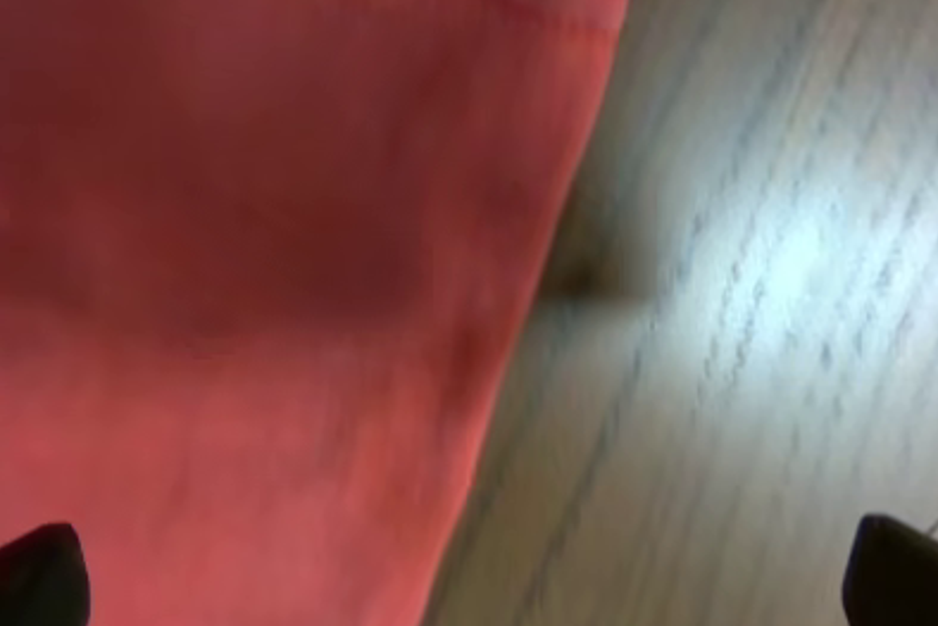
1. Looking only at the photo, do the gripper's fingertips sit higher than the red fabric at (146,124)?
No.
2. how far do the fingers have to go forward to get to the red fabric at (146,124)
Moving straight along its axis, the tool tip reaches the level of the red fabric at (146,124) after 1.7 inches.
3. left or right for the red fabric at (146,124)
With respect to the fingers, the red fabric at (146,124) is located on the left.
